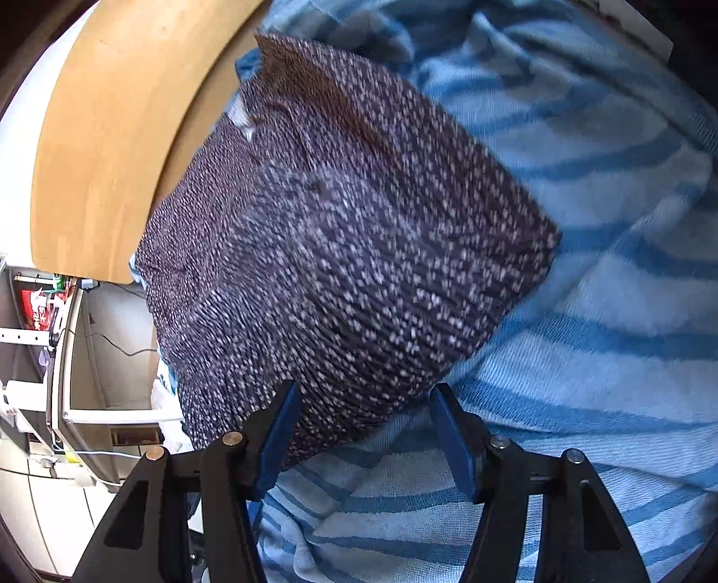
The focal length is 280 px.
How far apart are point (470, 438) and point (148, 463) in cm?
10.3

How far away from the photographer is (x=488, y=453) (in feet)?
0.215

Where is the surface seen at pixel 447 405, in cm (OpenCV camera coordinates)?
(3.2, 3.4, 9.1)

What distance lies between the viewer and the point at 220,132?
0.333m

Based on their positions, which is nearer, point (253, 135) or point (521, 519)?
point (521, 519)

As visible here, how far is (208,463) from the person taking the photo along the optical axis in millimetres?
64

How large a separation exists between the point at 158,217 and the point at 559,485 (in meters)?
0.589

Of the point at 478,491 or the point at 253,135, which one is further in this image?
the point at 253,135

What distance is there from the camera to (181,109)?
338 mm

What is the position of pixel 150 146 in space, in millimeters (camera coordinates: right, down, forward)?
(-418, -329, 355)

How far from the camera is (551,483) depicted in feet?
0.171

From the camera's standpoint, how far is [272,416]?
0.307ft

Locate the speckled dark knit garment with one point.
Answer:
[341, 251]

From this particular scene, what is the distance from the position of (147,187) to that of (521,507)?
685 mm

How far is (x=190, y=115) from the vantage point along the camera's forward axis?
36.1 centimetres

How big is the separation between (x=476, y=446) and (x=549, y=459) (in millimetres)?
25

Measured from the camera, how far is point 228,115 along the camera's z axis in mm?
331
